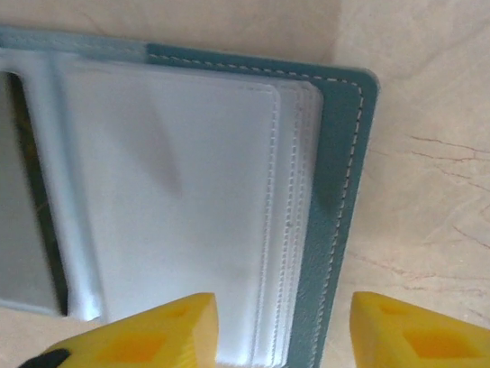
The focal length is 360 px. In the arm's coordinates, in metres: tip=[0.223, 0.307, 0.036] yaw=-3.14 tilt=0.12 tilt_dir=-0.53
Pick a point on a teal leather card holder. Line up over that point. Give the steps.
Teal leather card holder: at (327, 103)
Where the gripper would land: (287, 278)
Error right in the picture ≈ 0.010 m
Error up in the picture ≈ 0.051 m
Picture right, in the arm's axes = (cos(yaw), sin(yaw)) = (cos(-3.14), sin(-3.14)) = (-1.000, -0.002)
Picture up, in the arm's axes = (-sin(yaw), cos(yaw)) = (0.002, -1.000)
Move = error right × picture right + error up × picture up = 0.010 × (-1.000, -0.002) + 0.051 × (0.002, -1.000) = (-0.010, -0.051) m
Goal = tip + move = (0.223, 0.307) + (-0.010, -0.051) = (0.213, 0.256) m
Distance to move = √((-0.010)² + (-0.051)²) = 0.052 m
Lined up before moving (within 0.02 m)? 0.052 ≥ 0.02, so no
